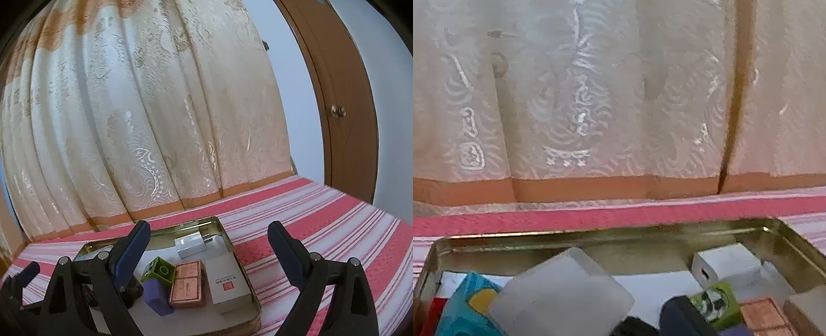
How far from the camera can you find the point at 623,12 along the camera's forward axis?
353 mm

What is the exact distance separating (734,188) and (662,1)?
10.17 inches

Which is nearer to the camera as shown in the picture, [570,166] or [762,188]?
[570,166]

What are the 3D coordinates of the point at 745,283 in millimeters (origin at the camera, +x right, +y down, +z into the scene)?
(111, 91, 283)

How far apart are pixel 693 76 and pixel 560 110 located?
0.164 meters

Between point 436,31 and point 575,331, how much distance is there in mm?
296

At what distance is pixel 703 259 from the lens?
0.279m

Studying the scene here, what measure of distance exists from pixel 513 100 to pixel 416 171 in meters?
0.138

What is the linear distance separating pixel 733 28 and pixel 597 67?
181mm

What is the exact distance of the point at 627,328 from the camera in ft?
0.548

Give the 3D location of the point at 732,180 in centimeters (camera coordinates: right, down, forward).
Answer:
(15.7, 1.4, 48.2)

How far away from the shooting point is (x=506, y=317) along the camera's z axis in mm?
148

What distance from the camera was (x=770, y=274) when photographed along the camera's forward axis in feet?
0.965

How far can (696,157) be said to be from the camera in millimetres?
455

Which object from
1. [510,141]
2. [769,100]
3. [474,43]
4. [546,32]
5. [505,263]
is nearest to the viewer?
[505,263]

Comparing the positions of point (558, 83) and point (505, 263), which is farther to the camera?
point (558, 83)

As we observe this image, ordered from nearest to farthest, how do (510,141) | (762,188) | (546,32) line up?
(546,32)
(510,141)
(762,188)

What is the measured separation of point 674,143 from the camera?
44.4cm

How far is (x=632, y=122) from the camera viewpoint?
405 millimetres

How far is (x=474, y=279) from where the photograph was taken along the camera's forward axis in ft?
0.590

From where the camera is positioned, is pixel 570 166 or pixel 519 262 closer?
pixel 519 262

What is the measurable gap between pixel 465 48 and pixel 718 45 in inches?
10.95

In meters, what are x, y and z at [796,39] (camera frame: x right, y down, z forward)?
(0.249, -0.169, 0.428)
